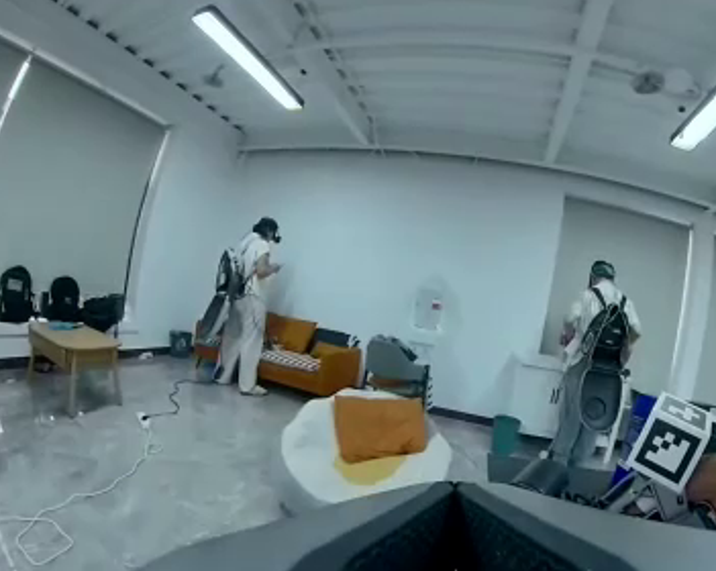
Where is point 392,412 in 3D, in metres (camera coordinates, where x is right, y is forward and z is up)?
(0.172, 1.682, -0.732)

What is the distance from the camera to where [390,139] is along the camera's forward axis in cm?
324.7

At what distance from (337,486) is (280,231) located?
3.139 meters

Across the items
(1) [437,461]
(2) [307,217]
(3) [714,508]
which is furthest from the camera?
(2) [307,217]

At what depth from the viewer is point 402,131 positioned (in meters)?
3.197

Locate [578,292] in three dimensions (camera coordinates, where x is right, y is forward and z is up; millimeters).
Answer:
(2114, 2479, -15)

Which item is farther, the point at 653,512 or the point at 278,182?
the point at 278,182

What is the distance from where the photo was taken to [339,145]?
3.517m

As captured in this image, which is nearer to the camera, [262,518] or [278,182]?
[262,518]

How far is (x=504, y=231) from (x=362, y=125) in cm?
180.7

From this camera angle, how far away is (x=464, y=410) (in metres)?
2.742

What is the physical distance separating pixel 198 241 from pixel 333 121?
2.172 meters

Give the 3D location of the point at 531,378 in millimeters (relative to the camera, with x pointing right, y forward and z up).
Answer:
(1353, 2093, -737)

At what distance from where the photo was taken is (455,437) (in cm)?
232.8

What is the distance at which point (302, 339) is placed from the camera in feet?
10.885

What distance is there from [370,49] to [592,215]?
254.7cm

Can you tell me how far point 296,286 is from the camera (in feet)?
12.024

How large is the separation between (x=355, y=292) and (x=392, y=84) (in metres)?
2.021

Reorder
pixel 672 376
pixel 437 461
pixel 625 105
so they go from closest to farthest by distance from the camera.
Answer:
pixel 437 461
pixel 625 105
pixel 672 376

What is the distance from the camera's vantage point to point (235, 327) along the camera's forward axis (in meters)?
3.022

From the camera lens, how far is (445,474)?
1.325 meters

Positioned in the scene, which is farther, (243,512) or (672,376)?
(672,376)

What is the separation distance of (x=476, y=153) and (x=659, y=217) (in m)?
2.063
